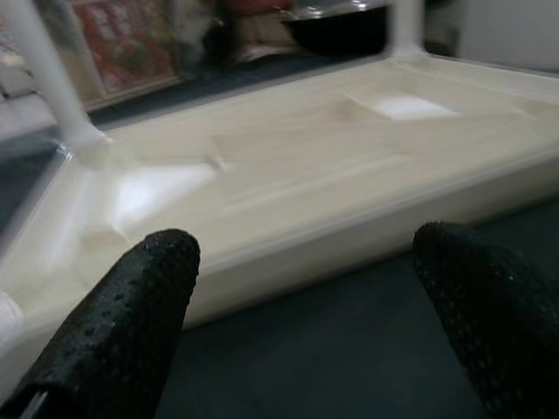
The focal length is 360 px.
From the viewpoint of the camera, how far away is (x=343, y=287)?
0.185 m

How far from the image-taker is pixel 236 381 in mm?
163

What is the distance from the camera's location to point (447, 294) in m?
0.084

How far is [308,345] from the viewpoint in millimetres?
170

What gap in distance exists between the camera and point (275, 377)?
0.526 ft

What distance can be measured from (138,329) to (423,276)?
0.071 meters

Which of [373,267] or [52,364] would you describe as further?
[373,267]

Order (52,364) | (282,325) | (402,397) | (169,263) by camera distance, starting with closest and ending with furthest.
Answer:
(52,364)
(169,263)
(402,397)
(282,325)

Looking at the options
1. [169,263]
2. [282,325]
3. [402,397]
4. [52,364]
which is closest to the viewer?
[52,364]

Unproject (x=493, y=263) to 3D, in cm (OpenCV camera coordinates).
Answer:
(4.2, 1.1, 7.1)

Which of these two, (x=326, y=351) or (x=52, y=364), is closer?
(x=52, y=364)

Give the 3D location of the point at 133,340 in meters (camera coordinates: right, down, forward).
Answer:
(-0.026, 0.023, 0.063)

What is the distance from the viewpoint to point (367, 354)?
0.159 m

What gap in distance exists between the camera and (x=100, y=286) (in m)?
0.070

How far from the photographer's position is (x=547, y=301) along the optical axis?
2.40 inches

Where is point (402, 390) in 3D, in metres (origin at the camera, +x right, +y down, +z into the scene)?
(0.048, 0.073, 0.143)

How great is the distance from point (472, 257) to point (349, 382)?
0.099 m

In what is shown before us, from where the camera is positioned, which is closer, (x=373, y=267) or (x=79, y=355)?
(x=79, y=355)

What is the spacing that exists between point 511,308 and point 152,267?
0.231 ft

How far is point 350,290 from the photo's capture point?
0.184 m

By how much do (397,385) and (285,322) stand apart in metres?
0.059
